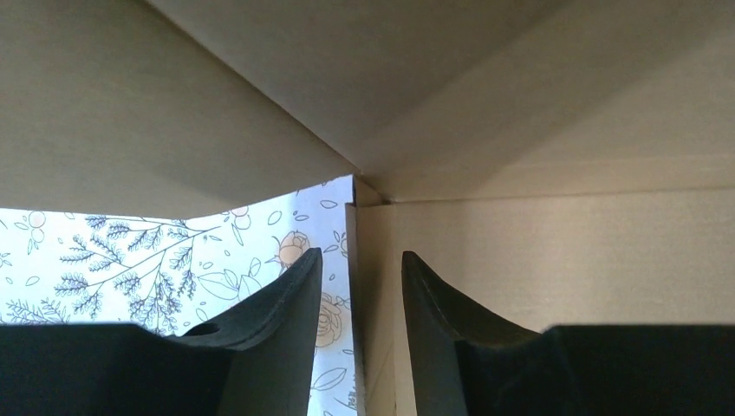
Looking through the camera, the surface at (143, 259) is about 21.5 centimeters away.
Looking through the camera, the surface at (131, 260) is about 21.6 centimeters away.
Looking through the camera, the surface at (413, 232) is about 18.2 centimeters away.
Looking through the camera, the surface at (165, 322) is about 21.3 centimeters away.
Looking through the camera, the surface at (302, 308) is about 10.1 centimeters away.
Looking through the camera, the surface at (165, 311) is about 21.3 centimeters away.
